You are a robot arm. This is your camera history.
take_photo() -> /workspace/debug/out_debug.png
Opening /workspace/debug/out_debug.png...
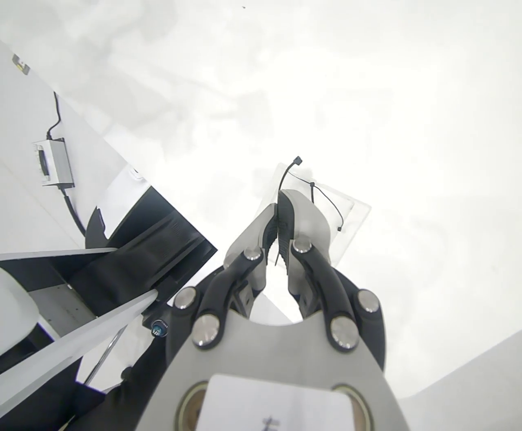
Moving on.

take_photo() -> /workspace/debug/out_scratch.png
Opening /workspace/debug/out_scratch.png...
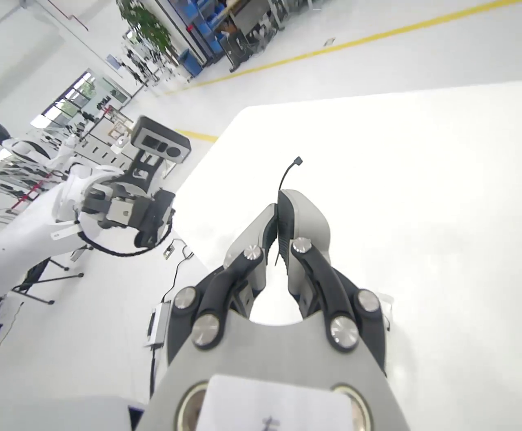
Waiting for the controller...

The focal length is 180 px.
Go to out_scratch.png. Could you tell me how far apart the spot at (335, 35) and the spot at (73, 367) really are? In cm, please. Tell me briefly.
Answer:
I get 421.3 centimeters.
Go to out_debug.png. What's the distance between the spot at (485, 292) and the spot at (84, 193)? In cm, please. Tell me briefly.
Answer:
Straight line: 162.0 centimeters.
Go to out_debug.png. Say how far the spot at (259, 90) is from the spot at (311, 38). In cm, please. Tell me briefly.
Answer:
Close to 7.3 centimeters.
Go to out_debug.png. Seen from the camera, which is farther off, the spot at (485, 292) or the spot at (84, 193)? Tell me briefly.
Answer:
The spot at (84, 193) is the more distant one.
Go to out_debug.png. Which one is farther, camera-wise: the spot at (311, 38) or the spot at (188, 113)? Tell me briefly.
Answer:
The spot at (188, 113), it's more distant.
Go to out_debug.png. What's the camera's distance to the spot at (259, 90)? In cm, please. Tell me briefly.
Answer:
Roughly 20.5 centimeters from the viewpoint.
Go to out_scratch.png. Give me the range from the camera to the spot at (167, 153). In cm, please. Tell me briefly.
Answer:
25.8 centimeters.
